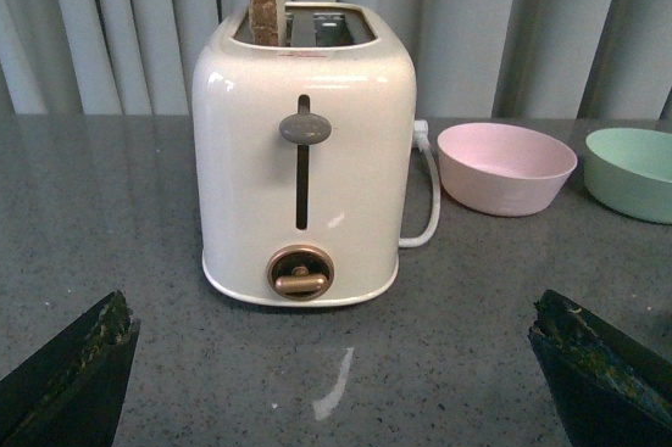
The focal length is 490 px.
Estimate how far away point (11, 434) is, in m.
0.063
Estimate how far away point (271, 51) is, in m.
0.261
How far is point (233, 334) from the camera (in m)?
0.305
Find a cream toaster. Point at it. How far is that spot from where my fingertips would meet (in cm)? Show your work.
Where the fingertips would meet: pixel (324, 298), depth ≈ 10.2 cm
Cream toaster: pixel (304, 122), depth ≈ 22.7 cm
Ahead = object depth - fingertip depth = 22.7 - 10.2 = 12.5 cm
Right of the fingertips ≈ 0.2 cm
Down from the fingertips ≈ -5.6 cm
Total distance = sqrt(ahead^2 + right^2 + down^2) = sqrt(12.5^2 + 0.2^2 + (-5.6)^2) = 13.7 cm
